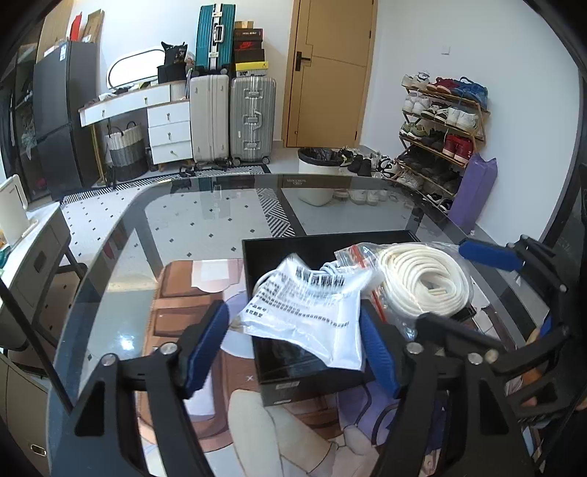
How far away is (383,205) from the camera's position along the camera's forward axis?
477 mm

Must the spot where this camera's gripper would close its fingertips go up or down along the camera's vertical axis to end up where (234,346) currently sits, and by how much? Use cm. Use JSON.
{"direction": "down", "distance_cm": 5.6}

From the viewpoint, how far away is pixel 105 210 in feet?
3.646

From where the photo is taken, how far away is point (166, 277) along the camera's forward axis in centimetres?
23.3

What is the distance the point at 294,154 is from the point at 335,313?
213.0 centimetres

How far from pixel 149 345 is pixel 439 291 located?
250 millimetres

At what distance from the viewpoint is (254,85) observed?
1.336 meters

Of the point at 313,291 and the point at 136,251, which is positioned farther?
the point at 136,251

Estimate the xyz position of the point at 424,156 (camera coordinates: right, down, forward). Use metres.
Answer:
(1.028, -0.679, 1.441)

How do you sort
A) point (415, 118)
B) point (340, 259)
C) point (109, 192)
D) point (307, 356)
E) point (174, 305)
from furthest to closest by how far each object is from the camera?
point (415, 118), point (109, 192), point (174, 305), point (340, 259), point (307, 356)

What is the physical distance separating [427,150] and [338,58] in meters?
1.372

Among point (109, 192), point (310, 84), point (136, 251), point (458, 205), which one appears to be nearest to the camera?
point (136, 251)

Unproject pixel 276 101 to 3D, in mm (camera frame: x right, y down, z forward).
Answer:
(-159, -1392, 1888)

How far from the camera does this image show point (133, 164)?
56.03 inches

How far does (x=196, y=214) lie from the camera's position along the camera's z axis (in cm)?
35.6

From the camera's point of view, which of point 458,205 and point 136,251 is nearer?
point 136,251

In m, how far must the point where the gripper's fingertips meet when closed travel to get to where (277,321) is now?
0.016

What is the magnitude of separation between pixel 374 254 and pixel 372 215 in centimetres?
31.3

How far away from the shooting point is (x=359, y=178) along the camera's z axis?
546 mm

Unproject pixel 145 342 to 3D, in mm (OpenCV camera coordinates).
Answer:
(-139, 94, 166)

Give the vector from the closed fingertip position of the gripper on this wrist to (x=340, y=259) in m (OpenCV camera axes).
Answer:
(0.032, -0.025, 0.018)

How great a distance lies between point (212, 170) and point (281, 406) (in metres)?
1.724

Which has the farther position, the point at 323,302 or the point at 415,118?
the point at 415,118

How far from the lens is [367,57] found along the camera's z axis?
1.728 m

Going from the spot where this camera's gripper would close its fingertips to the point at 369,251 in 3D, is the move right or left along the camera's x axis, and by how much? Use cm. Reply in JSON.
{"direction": "right", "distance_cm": 5.1}

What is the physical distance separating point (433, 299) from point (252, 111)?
5.684 feet

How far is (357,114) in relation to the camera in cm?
218.8
